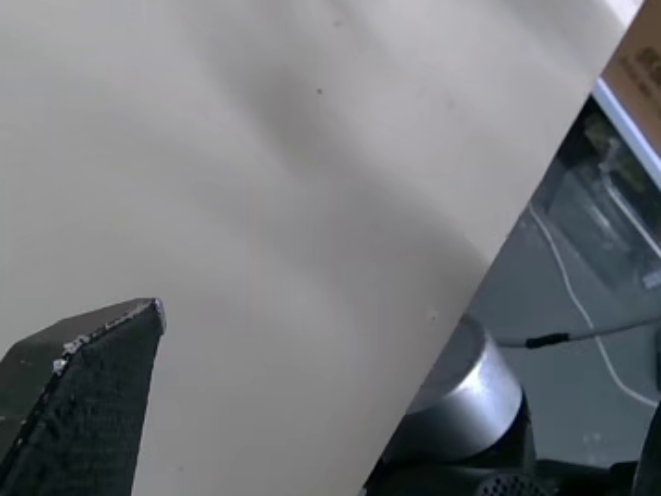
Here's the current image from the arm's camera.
Compare the depth of the point at (186, 17) and the point at (486, 115); which is closer to the camera? Format: JSON
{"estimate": "point at (186, 17)"}
How much further away from here is the point at (432, 110) than the point at (126, 269)? Measure in cm. Format: JSON
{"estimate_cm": 8.2}
20 centimetres — is the point at (556, 132) closer than that to the camera? Format: JSON
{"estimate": false}
I want to know how far the point at (395, 350) is from the camera. Measure in cm. Format: JSON
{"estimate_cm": 16.1}
depth of the point at (400, 206)
Measure in cm. Format: JSON
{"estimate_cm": 18.3}
